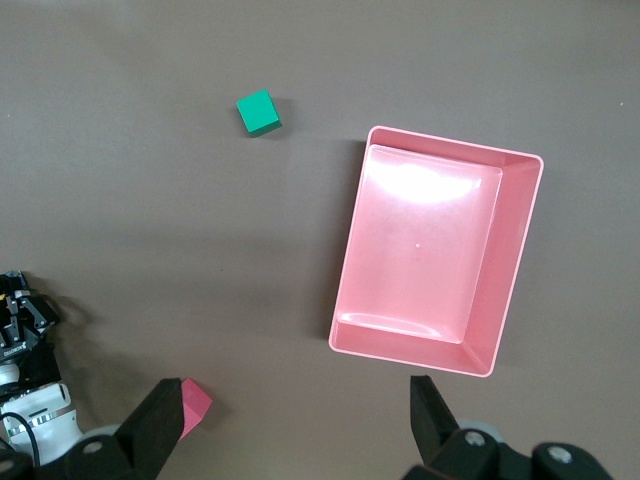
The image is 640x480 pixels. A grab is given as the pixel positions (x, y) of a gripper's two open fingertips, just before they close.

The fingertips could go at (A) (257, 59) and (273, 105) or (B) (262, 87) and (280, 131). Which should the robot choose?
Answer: B

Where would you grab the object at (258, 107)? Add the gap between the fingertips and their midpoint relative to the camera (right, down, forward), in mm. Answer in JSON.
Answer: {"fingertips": [[240, 123], [282, 105]], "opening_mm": 70, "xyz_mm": [-93, -194, 590]}

